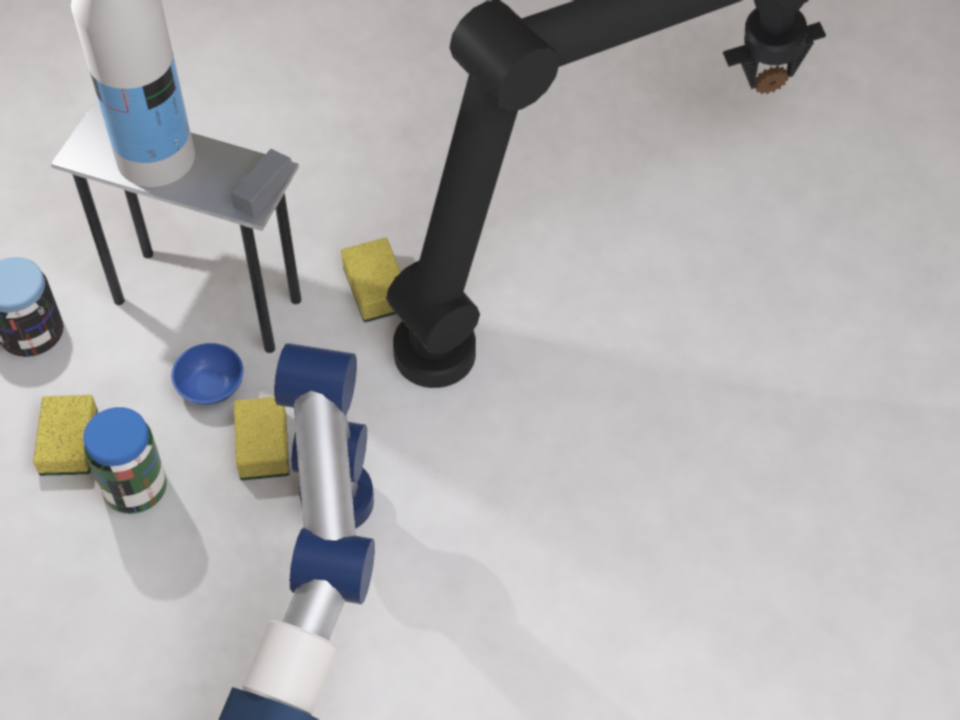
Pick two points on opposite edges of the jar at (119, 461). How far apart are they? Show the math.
Actual size ≈ 7.2 cm
Endpoints: (93, 472), (156, 447)
Size in pixels = sqrt((156 - 93)^2 + (472 - 447)^2) = 68 px
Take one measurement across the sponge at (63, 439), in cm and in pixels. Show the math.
Actual size ≈ 9.7 cm
Endpoints: (60, 474), (69, 395)
Size in pixels = sqrt((69 - 60)^2 + (474 - 395)^2) = 80 px
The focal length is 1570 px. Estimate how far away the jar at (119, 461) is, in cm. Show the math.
Depth = focal length * actual size / size in pixels = 1570 * 7.2 / 68 = 166.2 cm
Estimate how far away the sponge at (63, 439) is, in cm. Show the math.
Depth = focal length * actual size / size in pixels = 1570 * 9.7 / 80 = 190.4 cm
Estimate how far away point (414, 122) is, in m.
2.137
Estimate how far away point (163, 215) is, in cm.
204.5
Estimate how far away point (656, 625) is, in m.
1.723
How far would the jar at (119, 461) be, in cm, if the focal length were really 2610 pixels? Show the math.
Depth = focal length * actual size / size in pixels = 2610 * 7.2 / 68 = 276.4 cm
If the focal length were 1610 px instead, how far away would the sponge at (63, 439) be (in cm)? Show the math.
Depth = focal length * actual size / size in pixels = 1610 * 9.7 / 80 = 195.2 cm
